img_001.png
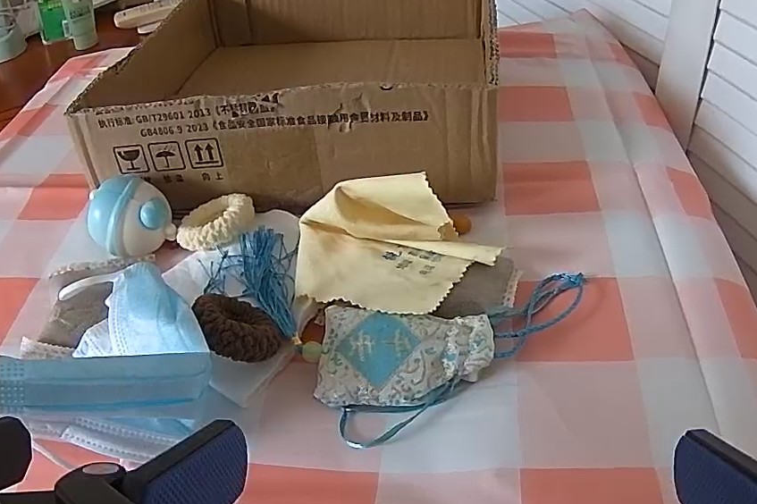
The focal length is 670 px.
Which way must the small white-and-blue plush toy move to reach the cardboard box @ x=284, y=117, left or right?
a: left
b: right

b: right

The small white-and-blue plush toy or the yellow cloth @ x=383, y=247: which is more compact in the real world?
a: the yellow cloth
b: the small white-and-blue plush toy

b: the small white-and-blue plush toy

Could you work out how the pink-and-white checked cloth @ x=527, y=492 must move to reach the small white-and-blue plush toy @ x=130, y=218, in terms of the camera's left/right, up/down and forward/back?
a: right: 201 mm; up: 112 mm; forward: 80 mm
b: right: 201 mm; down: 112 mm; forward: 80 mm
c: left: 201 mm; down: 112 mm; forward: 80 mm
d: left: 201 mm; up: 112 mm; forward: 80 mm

d: left: 201 mm; up: 112 mm; forward: 80 mm

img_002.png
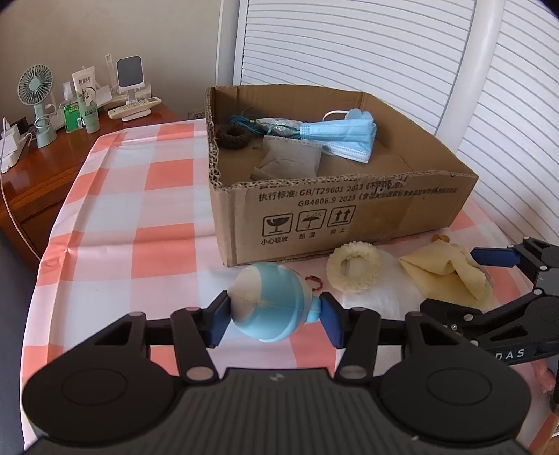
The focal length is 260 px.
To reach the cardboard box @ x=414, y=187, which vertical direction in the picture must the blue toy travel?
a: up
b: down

a: up

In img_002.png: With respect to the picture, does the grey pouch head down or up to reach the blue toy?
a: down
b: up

a: down

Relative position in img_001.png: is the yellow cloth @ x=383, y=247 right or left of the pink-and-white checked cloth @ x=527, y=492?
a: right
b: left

b: left

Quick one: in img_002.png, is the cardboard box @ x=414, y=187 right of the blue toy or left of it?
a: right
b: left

a: right

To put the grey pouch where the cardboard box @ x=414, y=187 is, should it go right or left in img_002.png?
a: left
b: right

b: right

